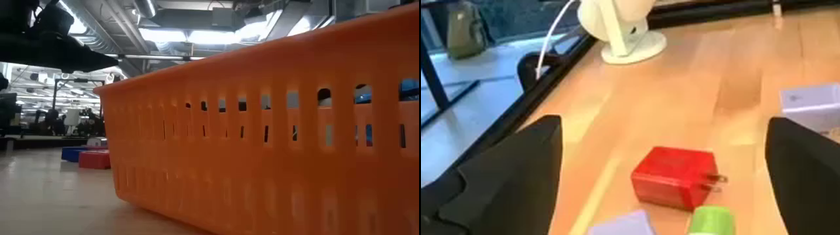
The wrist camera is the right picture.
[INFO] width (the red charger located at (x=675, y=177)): 6.4 cm
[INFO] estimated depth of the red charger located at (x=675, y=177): 35.7 cm
